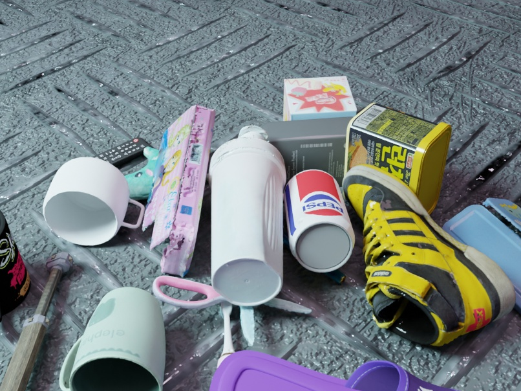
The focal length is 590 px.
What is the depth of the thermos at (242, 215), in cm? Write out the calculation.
Edge pixels: (247, 125), (247, 305)
Real size across the view ≈ 20.4 cm
Size in pixels = 305 - 125 = 180 px
Depth = focal length × real size / size in pixels = 590 × 20.4 / 180 = 66.9 cm
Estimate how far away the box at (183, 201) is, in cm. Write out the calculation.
Edge pixels: (191, 106), (163, 273)
Real size across the view ≈ 20.8 cm
Size in pixels = √((191 - 163)² + (273 - 106)²) = 169 px
Depth = focal length × real size / size in pixels = 590 × 20.8 / 169 = 72.6 cm
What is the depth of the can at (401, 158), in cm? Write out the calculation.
Edge pixels: (345, 139), (445, 168)
Real size across the view ≈ 12.6 cm
Size in pixels = √((445 - 345)² + (168 - 139)²) = 104 px
Depth = focal length × real size / size in pixels = 590 × 12.6 / 104 = 71.5 cm
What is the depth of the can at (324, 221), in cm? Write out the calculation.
Edge pixels: (300, 172), (331, 271)
Real size across the view ≈ 12.0 cm
Size in pixels = √((331 - 300)² + (271 - 172)²) = 104 px
Depth = focal length × real size / size in pixels = 590 × 12.0 / 104 = 68.1 cm
